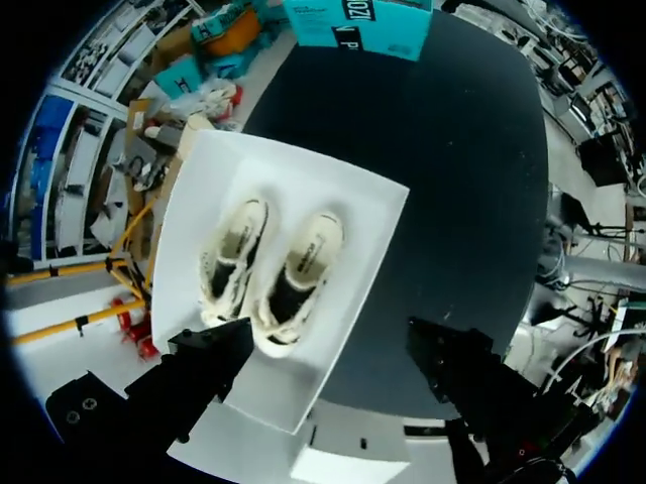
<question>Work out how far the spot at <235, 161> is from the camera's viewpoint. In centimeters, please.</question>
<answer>34.5 centimeters.</answer>
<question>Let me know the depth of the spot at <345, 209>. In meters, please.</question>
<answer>0.342 meters.</answer>
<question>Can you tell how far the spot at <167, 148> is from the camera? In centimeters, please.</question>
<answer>104.9 centimeters.</answer>
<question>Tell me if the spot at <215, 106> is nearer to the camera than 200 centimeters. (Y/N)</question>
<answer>Y.</answer>
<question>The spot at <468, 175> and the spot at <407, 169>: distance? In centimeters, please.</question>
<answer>12.6 centimeters.</answer>
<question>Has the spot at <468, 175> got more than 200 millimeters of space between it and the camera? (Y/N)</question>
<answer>Y.</answer>
